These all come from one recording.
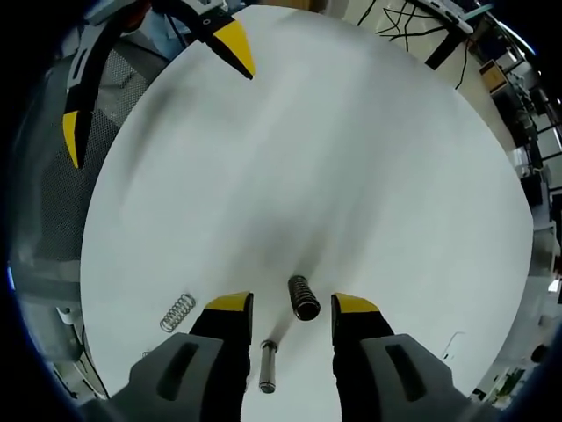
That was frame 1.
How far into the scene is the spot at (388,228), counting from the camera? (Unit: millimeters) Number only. 158
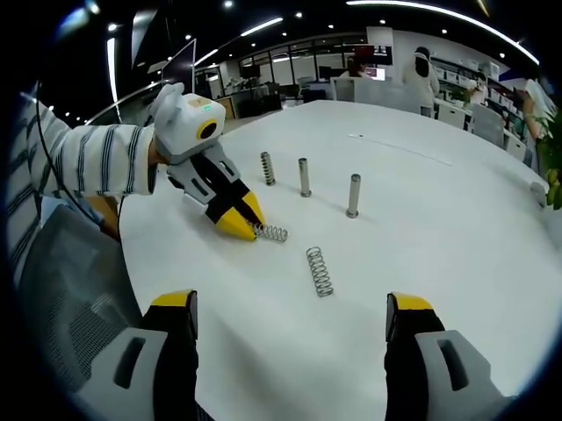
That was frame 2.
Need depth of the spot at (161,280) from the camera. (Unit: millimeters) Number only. 191
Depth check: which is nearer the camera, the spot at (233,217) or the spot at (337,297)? spot at (337,297)
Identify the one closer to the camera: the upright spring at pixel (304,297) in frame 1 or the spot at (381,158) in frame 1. upright spring at pixel (304,297) in frame 1
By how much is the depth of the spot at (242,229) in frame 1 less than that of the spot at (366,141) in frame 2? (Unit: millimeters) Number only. 268
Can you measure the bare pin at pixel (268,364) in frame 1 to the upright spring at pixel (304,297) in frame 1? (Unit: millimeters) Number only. 73
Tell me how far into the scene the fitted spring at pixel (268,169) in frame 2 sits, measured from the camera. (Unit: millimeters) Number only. 294
